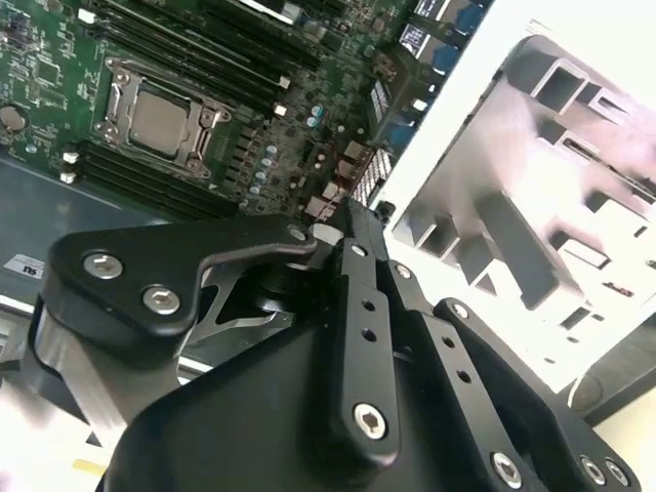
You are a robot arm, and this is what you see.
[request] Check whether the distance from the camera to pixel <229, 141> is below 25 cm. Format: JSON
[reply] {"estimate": false}
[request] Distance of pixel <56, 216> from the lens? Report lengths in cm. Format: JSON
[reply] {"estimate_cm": 33.0}
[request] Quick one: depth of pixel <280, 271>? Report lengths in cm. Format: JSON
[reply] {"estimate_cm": 11.2}
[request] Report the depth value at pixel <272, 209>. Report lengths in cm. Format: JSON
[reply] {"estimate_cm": 37.6}
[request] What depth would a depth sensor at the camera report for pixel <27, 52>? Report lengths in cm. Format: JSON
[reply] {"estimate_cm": 31.0}
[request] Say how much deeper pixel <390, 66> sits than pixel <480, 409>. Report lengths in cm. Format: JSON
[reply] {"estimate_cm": 18.1}
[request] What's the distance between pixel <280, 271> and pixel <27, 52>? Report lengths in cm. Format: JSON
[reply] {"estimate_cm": 33.3}
